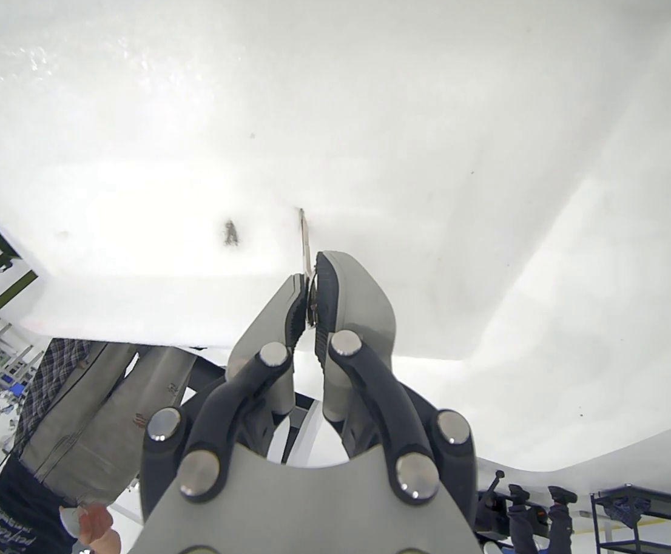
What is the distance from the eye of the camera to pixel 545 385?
291 millimetres

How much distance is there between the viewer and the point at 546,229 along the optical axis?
0.607 ft

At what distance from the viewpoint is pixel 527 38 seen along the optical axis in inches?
4.96

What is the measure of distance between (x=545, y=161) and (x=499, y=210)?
37 millimetres

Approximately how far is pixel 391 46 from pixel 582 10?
8.4cm

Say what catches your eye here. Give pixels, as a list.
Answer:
- key [304, 239]

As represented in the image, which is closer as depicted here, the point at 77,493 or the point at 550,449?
the point at 550,449

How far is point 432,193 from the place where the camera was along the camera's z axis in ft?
0.63

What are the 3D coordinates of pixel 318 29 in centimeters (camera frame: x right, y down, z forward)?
(-0.9, -12.7, 14.3)

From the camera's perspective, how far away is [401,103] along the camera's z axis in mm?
160

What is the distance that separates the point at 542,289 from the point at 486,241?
2.40 inches

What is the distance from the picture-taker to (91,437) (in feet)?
2.23

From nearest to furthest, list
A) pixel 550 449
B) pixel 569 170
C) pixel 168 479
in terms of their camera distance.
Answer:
pixel 168 479, pixel 569 170, pixel 550 449

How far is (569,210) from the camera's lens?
0.17m

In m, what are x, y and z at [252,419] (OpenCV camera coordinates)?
(-0.022, 0.037, 0.074)

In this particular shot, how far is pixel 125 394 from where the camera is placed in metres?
0.77

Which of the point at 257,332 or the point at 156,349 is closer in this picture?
the point at 257,332
